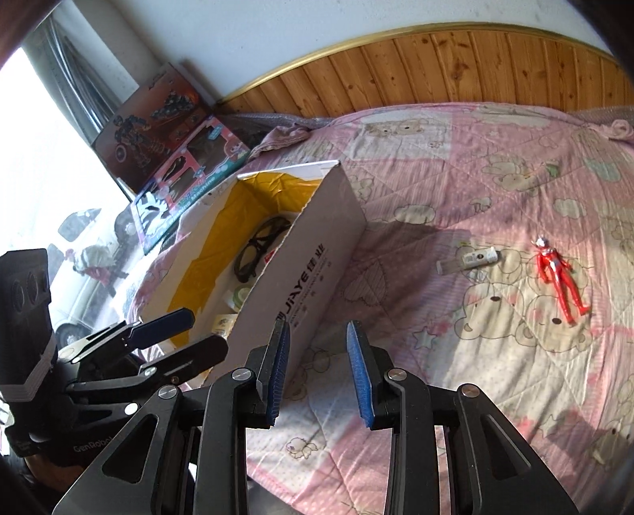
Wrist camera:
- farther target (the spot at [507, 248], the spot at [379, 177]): the spot at [379, 177]
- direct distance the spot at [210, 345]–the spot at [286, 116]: 786 mm
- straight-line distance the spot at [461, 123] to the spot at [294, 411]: 624 mm
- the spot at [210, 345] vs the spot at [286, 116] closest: the spot at [210, 345]
